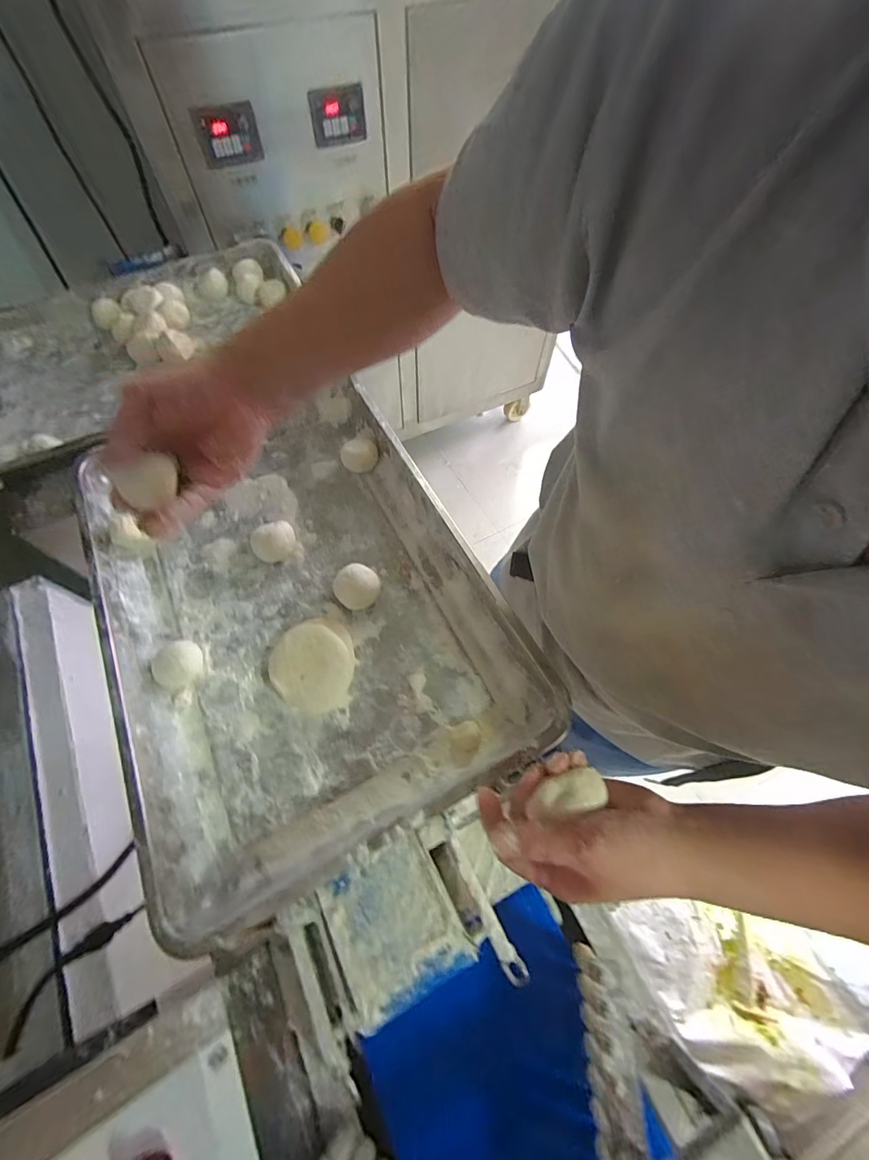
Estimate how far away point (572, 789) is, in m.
0.295
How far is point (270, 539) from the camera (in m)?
0.527
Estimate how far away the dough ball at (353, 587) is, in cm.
50.5
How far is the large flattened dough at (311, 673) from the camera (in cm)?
46.9
